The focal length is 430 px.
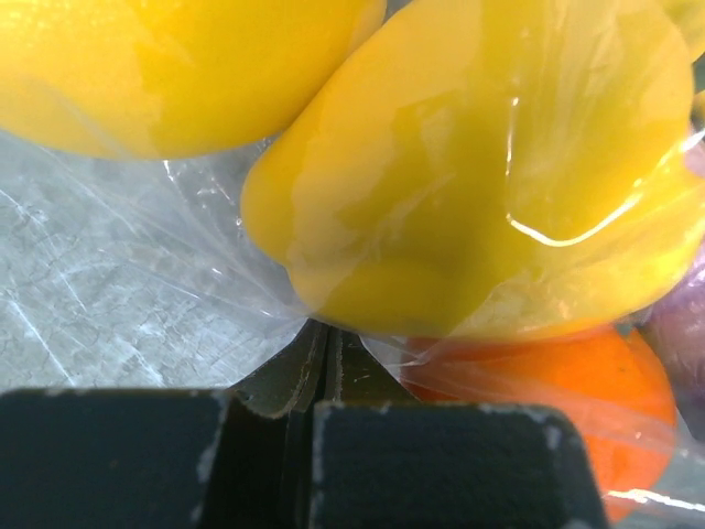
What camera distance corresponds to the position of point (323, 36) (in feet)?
0.272

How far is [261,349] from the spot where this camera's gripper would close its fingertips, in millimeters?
41

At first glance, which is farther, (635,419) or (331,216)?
(635,419)

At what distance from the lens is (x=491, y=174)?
0.272 ft

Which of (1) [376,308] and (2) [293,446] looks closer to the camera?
(2) [293,446]

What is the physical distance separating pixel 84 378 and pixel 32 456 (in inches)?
6.91

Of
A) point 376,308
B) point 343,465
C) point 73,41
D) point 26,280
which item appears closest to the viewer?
point 343,465

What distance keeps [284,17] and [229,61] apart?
13mm

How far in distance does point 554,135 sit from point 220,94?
0.063 metres

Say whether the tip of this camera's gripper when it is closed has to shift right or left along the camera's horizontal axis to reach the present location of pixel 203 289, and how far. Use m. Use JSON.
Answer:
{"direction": "left", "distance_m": 0.048}

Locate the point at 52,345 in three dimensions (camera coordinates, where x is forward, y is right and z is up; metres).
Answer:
(0.169, -0.119, -0.031)

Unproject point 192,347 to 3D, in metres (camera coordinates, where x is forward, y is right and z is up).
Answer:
(0.172, -0.063, -0.032)

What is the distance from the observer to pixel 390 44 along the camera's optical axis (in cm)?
8.0

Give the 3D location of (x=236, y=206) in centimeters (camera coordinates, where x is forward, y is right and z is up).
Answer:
(14.1, -3.8, 2.0)

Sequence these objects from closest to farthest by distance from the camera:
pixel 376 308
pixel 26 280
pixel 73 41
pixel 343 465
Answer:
1. pixel 343 465
2. pixel 73 41
3. pixel 376 308
4. pixel 26 280

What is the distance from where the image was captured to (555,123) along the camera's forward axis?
7.8 centimetres

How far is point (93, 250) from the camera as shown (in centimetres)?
14.8

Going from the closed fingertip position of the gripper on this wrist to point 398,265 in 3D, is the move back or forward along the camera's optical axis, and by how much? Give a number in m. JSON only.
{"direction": "back", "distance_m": 0.055}

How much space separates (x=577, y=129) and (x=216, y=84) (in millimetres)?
67

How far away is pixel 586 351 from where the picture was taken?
0.109 m

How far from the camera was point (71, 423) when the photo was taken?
0.032m

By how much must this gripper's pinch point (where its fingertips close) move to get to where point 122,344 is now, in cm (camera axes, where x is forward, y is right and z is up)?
(2.1, -8.5, -1.3)

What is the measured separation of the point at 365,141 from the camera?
0.083 metres

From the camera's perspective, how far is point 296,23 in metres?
0.079

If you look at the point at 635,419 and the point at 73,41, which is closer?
the point at 73,41

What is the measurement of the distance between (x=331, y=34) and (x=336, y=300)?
5.6 cm
